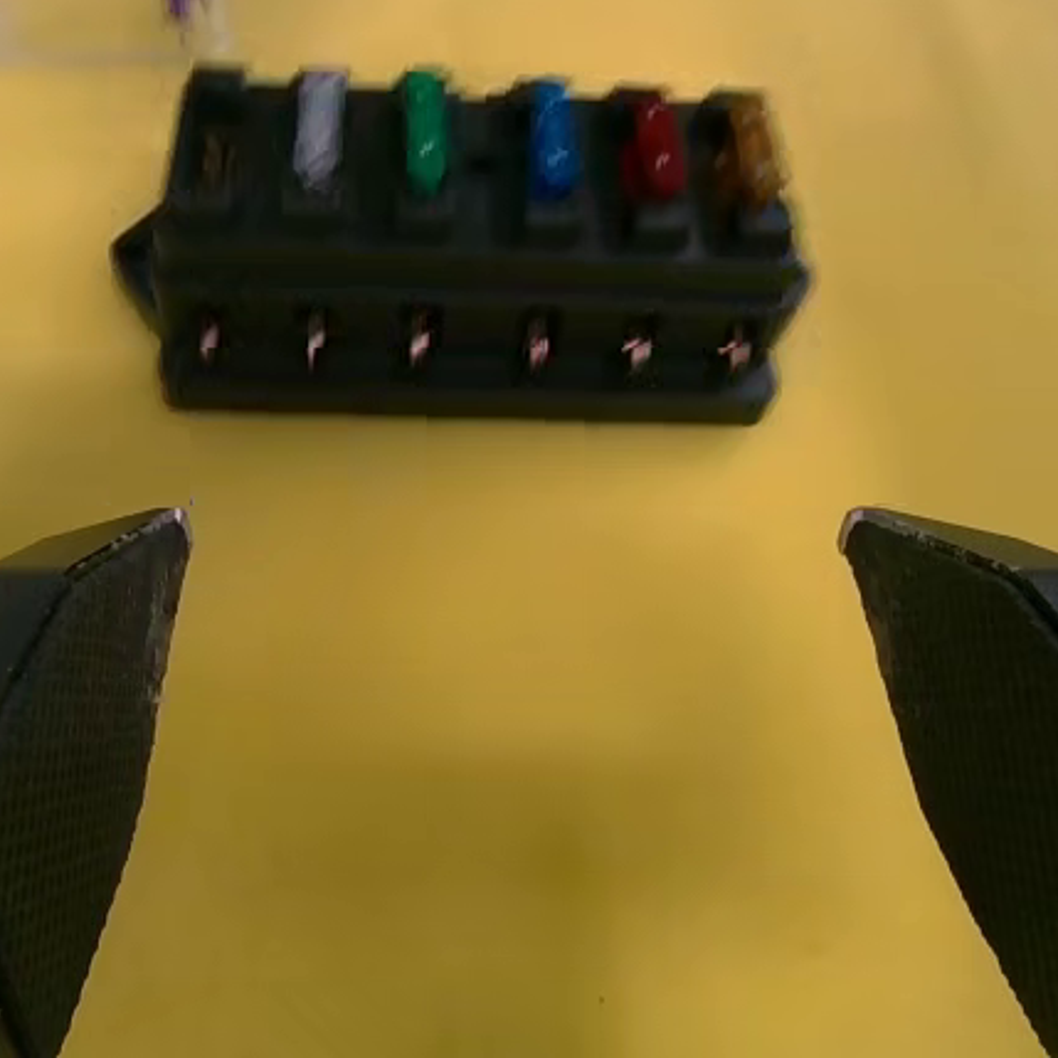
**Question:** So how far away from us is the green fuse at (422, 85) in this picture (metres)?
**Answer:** roughly 0.136 metres

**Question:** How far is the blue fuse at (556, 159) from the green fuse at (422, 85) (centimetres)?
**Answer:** roughly 2.2 centimetres

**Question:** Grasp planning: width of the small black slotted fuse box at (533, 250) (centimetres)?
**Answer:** roughly 4.7 centimetres

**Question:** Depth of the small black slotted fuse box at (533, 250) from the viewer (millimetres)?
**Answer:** roughly 130 millimetres

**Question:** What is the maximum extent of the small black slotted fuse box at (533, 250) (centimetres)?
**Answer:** roughly 10.1 centimetres

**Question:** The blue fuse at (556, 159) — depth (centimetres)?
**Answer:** roughly 13.1 centimetres

